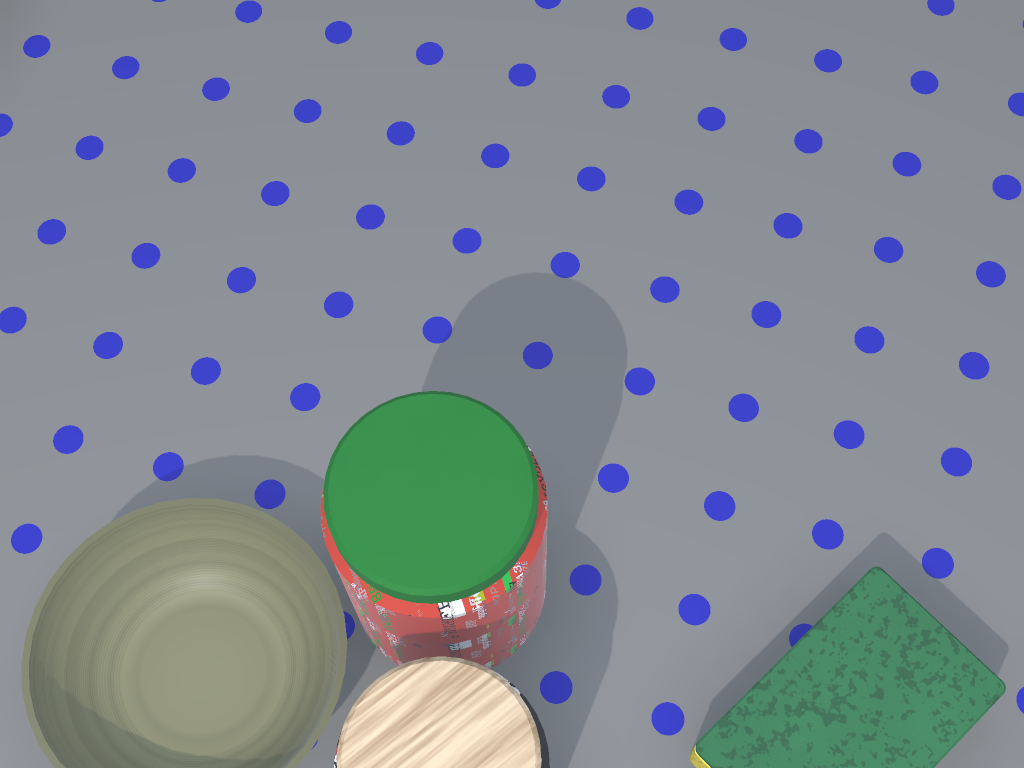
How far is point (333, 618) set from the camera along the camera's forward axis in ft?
2.078

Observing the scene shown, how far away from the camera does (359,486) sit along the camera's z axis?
54.8cm

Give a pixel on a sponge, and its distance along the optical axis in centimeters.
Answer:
(858, 692), 62.0 centimeters

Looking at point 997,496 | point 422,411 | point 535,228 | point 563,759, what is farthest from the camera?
point 535,228

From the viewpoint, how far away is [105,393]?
0.710 metres

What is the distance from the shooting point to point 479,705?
0.540 m

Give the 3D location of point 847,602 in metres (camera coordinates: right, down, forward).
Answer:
(0.141, 0.092, 0.634)

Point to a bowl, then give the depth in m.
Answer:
(185, 643), 0.660 m

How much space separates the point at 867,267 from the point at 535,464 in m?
0.243

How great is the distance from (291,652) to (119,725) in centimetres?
7.8

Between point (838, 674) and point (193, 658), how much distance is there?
0.275 meters

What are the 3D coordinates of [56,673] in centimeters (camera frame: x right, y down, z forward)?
(-19.1, 12.2, 63.5)

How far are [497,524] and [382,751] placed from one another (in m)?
0.090

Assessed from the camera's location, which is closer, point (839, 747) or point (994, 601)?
point (839, 747)

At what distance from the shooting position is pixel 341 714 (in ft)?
2.136

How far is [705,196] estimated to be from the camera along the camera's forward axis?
74.6 centimetres

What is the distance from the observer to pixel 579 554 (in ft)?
2.220

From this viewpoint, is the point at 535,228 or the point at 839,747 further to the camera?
the point at 535,228

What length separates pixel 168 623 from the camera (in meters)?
0.663
